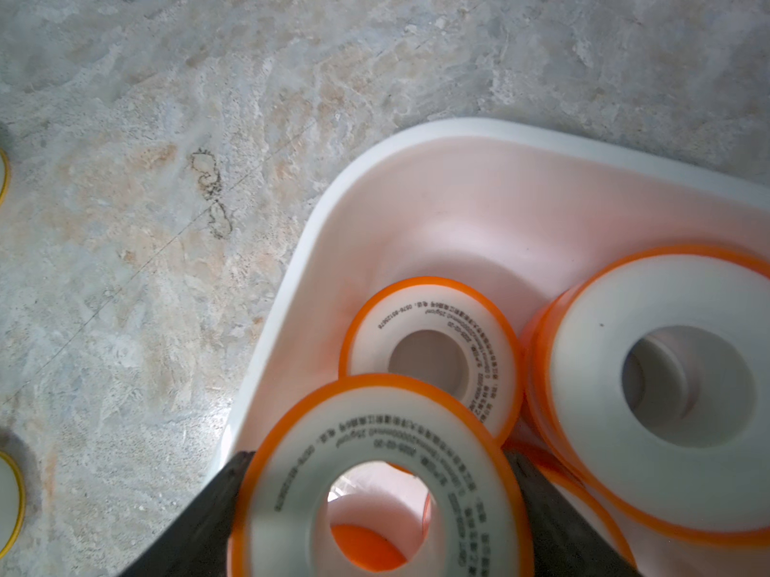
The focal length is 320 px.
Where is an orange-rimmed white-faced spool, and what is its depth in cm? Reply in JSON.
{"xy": [431, 311], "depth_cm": 11.7}
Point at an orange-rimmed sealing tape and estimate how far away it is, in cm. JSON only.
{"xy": [541, 353], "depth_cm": 10.1}
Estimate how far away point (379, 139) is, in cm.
17.6
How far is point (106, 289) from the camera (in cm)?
19.4
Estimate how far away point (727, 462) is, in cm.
8.3
